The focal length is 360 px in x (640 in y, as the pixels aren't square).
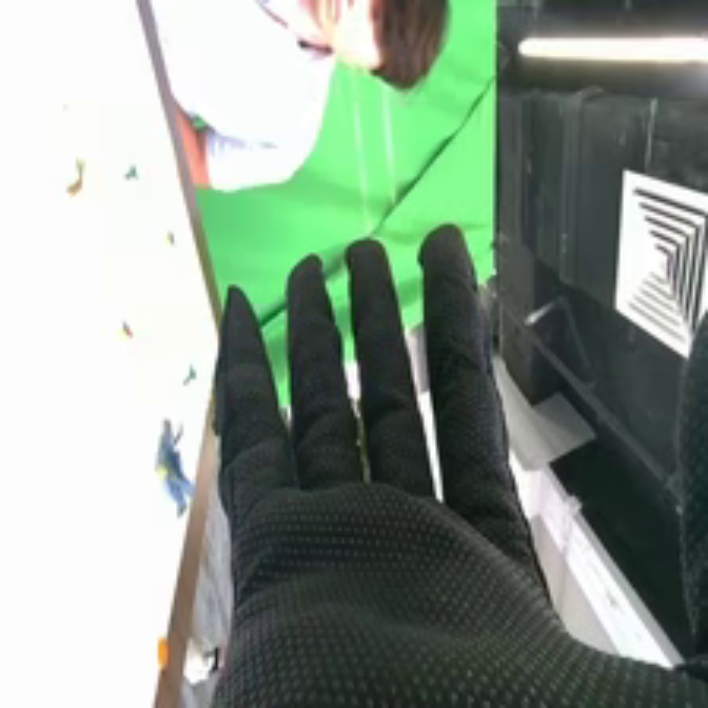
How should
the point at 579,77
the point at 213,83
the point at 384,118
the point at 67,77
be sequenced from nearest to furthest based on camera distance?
1. the point at 67,77
2. the point at 213,83
3. the point at 384,118
4. the point at 579,77

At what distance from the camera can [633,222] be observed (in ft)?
5.987

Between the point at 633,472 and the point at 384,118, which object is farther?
the point at 633,472

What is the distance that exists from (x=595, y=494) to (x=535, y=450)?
1.495 ft

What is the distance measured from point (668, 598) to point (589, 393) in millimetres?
831

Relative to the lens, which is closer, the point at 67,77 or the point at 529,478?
the point at 67,77

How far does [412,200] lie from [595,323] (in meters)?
1.671

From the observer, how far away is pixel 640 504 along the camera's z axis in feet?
8.434

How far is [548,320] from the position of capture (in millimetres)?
2764

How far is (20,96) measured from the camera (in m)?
0.211

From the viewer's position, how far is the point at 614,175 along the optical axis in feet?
6.166

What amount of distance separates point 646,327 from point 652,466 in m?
0.681

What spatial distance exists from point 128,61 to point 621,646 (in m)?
3.144

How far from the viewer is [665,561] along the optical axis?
2.348 m

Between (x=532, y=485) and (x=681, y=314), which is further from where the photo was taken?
(x=532, y=485)

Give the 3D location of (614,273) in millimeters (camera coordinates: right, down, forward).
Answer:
(1431, -244, 1971)

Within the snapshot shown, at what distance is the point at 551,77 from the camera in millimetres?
2167

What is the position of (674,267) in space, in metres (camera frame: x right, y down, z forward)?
(1.512, -0.226, 1.687)

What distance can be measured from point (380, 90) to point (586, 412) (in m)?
2.571

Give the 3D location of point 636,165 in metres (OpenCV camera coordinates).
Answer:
(1.398, -0.523, 1.772)

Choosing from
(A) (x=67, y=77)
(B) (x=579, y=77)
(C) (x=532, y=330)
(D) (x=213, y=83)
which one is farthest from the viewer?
(C) (x=532, y=330)

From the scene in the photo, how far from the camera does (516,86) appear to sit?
7.848 feet

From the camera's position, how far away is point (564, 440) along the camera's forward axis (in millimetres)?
2951
